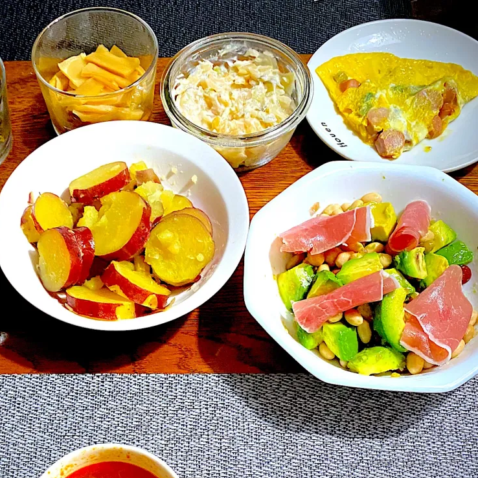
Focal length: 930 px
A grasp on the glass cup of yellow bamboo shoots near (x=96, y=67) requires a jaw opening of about 0.088 m.
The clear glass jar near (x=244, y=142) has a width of 0.099 m.
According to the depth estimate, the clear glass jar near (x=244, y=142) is 0.639 m from the camera.
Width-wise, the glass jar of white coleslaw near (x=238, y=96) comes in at 0.106 m.
